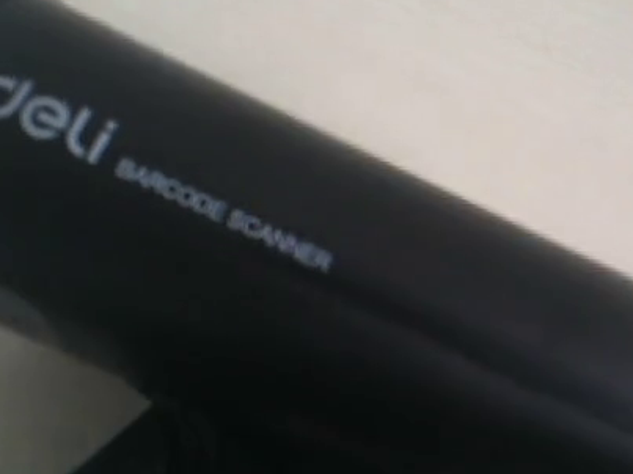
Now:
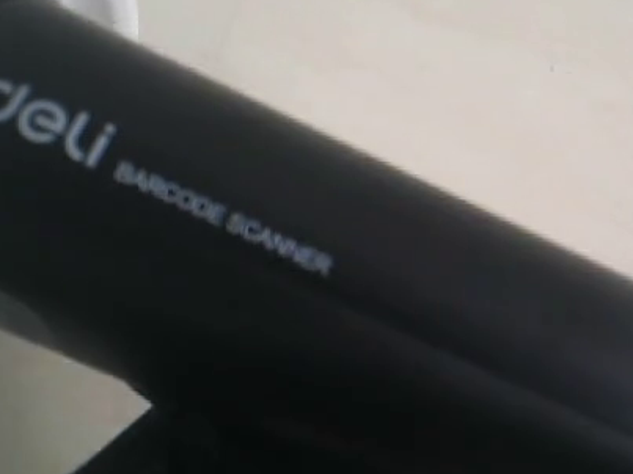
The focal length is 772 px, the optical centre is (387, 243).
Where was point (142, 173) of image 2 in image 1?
moved
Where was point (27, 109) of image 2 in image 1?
moved
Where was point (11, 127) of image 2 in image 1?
moved
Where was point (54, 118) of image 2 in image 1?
moved
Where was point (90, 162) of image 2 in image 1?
moved
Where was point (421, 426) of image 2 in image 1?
moved
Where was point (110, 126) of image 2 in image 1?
moved
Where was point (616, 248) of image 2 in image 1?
out of view
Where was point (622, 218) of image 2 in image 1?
out of view
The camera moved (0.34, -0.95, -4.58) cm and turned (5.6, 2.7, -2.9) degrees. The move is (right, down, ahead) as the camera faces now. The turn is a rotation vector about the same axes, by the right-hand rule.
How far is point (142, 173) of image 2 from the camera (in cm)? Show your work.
Same point in image 1: it moved, so can't triangulate
Depth ~ 9.2 cm
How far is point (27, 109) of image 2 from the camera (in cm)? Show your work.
Same point in image 1: it moved, so can't triangulate
Depth ~ 9.2 cm
